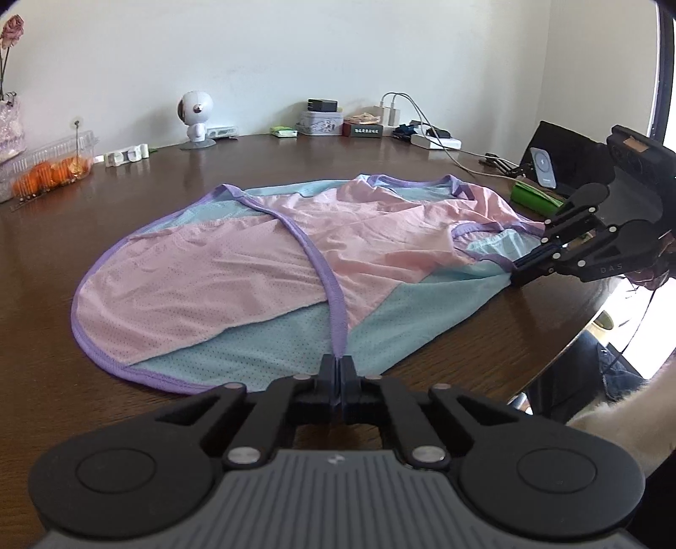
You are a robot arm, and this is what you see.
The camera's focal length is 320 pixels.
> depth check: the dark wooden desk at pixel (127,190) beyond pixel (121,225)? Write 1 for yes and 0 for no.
1
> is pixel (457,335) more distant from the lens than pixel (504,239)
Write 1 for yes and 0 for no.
0
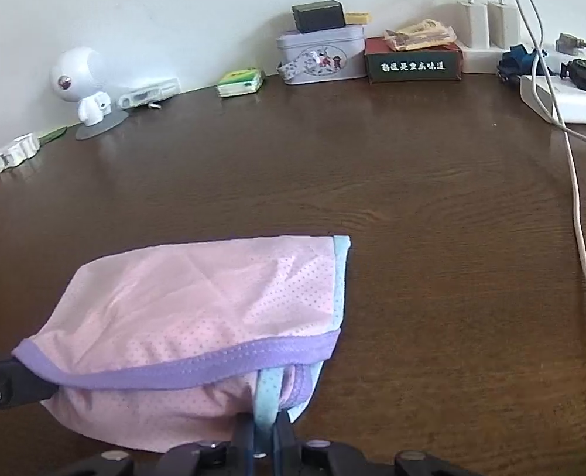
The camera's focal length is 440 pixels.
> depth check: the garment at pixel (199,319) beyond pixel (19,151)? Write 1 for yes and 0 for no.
0
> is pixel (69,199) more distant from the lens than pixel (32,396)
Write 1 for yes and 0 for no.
1
